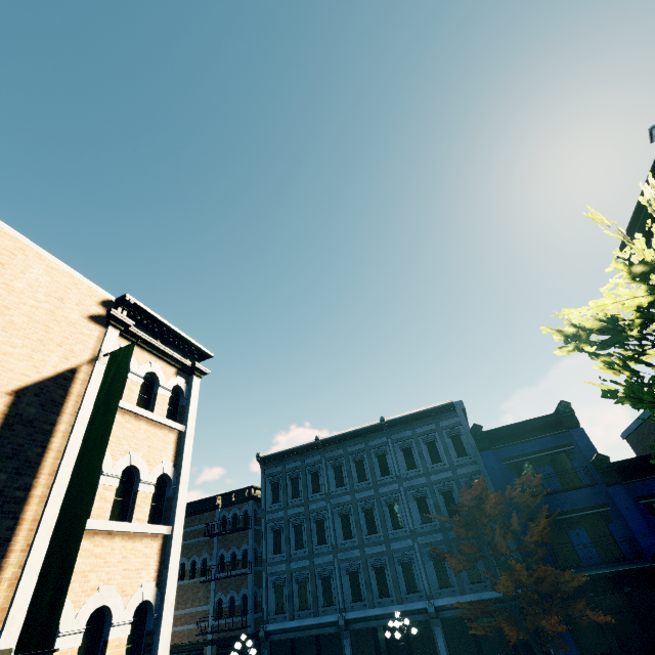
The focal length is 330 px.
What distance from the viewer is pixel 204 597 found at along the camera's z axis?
897 inches

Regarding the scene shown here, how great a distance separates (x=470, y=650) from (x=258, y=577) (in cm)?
1385

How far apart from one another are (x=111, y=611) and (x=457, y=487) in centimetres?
1816

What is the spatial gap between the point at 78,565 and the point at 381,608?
17.7 m

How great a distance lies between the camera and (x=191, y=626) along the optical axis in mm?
22062

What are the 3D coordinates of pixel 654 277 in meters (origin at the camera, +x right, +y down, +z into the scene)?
(7.75, -1.18, 7.76)

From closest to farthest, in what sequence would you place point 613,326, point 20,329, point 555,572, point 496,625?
1. point 20,329
2. point 613,326
3. point 555,572
4. point 496,625

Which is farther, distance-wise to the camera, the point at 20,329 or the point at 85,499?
the point at 20,329

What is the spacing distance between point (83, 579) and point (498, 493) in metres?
16.9

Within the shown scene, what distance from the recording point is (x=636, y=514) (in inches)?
612

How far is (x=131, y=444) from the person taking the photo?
7750 millimetres

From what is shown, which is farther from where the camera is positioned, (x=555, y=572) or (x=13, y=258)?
(x=555, y=572)

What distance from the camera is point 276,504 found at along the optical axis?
2322 cm

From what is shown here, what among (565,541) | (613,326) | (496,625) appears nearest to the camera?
(613,326)

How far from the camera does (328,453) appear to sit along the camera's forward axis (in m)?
23.6

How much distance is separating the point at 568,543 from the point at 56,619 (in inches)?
811

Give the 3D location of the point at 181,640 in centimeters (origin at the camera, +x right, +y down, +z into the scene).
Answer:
(-976, 2091, 2191)

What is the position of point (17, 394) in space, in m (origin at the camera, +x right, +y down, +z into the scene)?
(-5.60, 1.21, 5.92)

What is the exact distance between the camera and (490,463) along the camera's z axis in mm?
18922

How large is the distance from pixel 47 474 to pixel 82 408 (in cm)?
132

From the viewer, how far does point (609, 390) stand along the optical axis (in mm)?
6801

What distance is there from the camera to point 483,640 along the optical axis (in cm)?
1580

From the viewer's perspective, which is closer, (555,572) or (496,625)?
(555,572)
